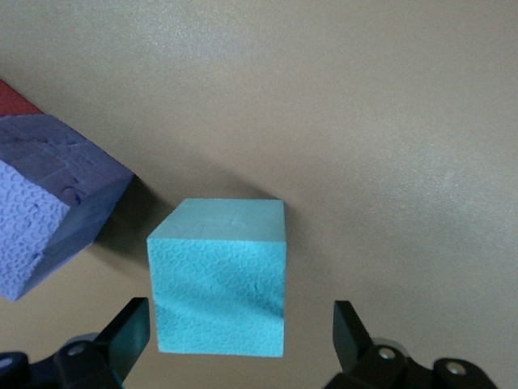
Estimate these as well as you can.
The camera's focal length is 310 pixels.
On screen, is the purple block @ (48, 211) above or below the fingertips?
above

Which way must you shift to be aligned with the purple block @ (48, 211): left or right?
left

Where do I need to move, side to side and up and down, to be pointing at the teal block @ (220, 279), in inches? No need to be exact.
0 in to the left and 1 in up

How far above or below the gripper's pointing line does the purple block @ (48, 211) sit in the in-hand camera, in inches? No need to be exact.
2 in up

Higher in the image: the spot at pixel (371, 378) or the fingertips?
the fingertips

